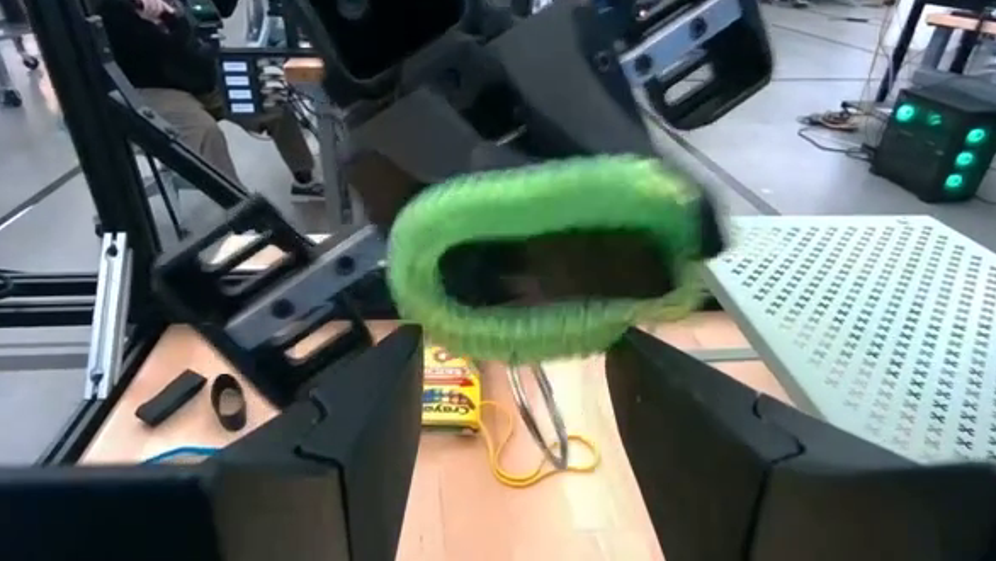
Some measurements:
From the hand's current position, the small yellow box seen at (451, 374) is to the left.
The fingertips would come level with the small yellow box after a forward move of 0.335 m.
